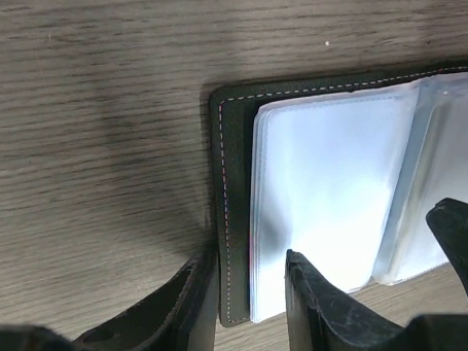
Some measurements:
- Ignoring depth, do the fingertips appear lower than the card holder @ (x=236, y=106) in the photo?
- Yes.
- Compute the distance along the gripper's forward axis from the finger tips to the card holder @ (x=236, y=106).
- Only counting the approach direction, the card holder @ (x=236, y=106) is forward of the fingertip plane by 1.6 cm.
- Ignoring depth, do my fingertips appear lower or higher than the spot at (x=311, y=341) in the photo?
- In the photo, the fingertips appear higher than the spot at (x=311, y=341).
